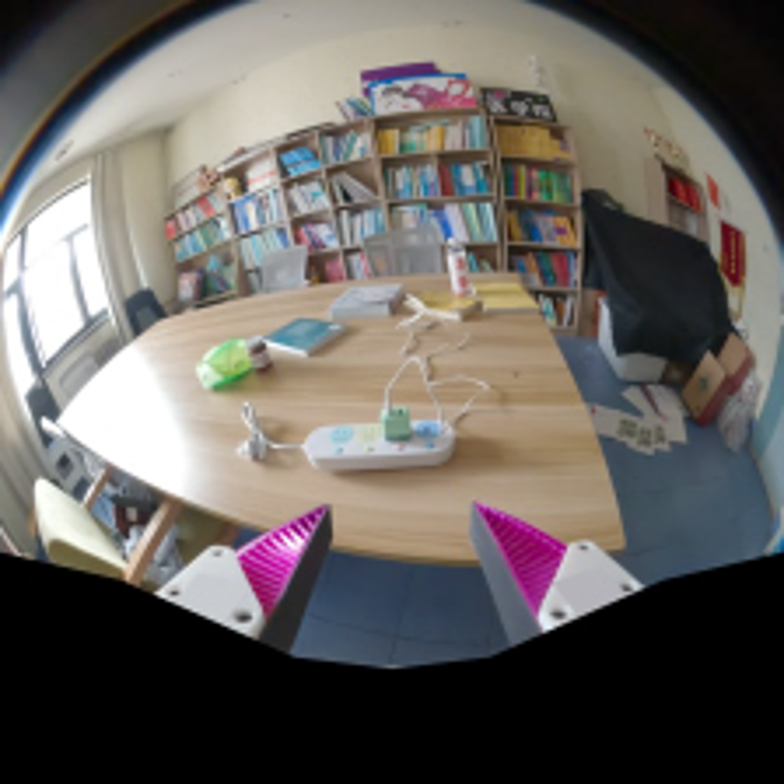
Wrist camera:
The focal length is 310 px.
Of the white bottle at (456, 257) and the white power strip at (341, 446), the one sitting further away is the white bottle.
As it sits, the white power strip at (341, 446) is 38 mm tall.
